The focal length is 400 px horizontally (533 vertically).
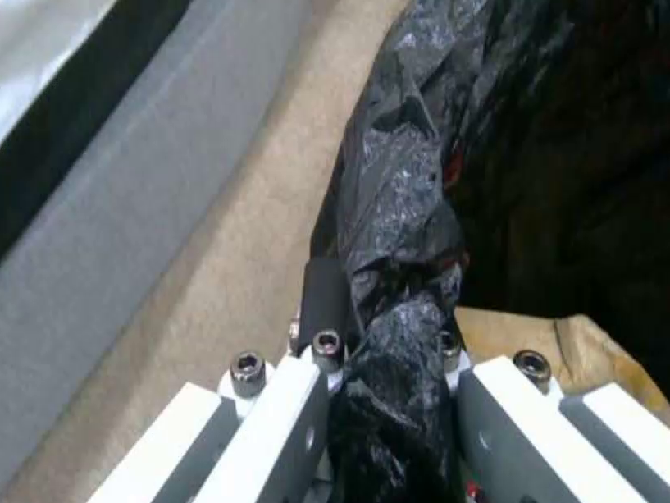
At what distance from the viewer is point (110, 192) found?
0.409 metres

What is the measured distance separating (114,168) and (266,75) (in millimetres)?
274

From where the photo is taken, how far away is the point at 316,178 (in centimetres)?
60.4

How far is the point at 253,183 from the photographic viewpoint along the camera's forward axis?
0.604 m

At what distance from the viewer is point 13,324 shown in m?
0.368

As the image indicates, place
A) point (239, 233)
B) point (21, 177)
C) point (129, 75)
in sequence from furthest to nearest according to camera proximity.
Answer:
point (239, 233), point (129, 75), point (21, 177)

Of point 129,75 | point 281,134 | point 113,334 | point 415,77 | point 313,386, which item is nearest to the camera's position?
point 313,386

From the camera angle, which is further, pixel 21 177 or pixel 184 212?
pixel 184 212

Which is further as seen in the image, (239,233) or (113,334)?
(239,233)

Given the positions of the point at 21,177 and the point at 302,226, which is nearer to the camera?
the point at 21,177

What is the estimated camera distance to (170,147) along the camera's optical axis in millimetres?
465

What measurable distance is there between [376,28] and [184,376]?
0.559 meters

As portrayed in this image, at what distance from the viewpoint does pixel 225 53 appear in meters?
0.507

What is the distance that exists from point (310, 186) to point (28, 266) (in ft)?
1.150

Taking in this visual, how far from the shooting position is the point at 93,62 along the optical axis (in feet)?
1.158

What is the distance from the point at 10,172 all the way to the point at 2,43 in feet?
0.366

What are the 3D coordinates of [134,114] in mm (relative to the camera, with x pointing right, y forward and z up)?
(-207, 408, 106)

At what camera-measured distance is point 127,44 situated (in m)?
0.383

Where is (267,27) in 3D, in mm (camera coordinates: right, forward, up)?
(-98, 580, 245)

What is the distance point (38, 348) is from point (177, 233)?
0.185 metres

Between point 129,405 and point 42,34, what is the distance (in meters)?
0.334

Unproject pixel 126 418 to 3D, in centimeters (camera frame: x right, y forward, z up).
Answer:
(-24.6, 47.0, -14.7)

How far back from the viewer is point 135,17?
382 millimetres
